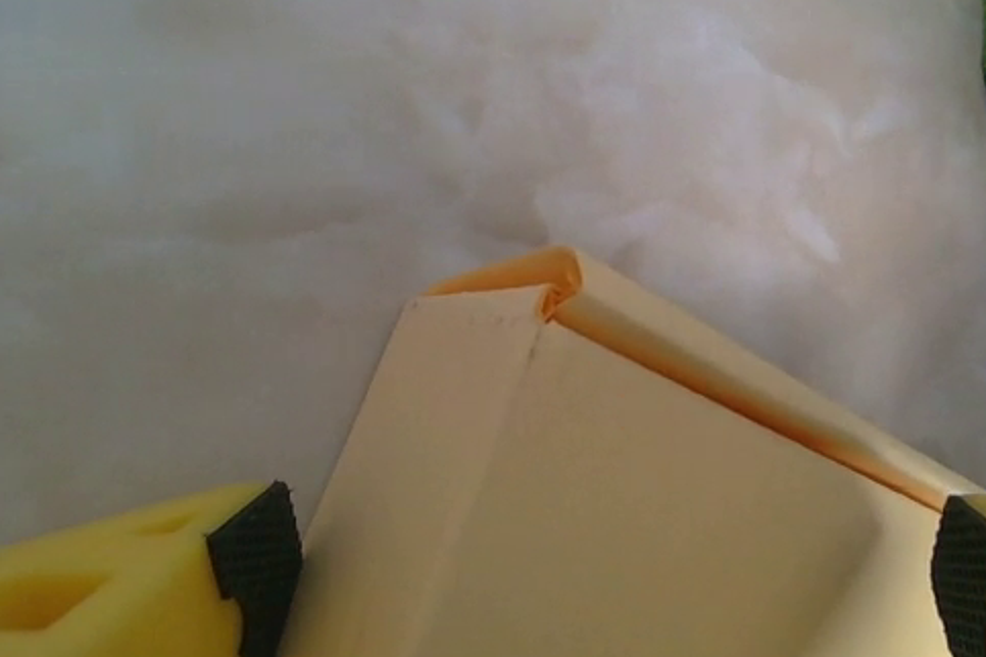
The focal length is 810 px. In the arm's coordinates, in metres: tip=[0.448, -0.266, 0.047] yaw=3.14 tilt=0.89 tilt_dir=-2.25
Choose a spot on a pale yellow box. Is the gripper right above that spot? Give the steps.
Pale yellow box: at (625, 539)
Where the gripper would land: (617, 530)
Offset right in the picture ≈ -0.008 m
Offset up in the picture ≈ 0.001 m
Picture right, in the arm's axes = (cos(yaw), sin(yaw)) = (cos(3.14), sin(3.14)) = (-1.000, 0.002)
Picture up, in the arm's axes = (-sin(yaw), cos(yaw)) = (-0.002, -1.000)
Move = offset right · picture right + offset up · picture up = -0.008 · (-1.000, 0.002) + 0.001 · (-0.002, -1.000) = (0.008, -0.001) m
Goal = tip + move = (0.448, -0.266) + (0.008, -0.001) = (0.456, -0.267) m
Length of the move = √(0.008² + (-0.001)²) = 0.008 m
Lined up (within 0.02 m)? 0.008 < 0.02, so yes
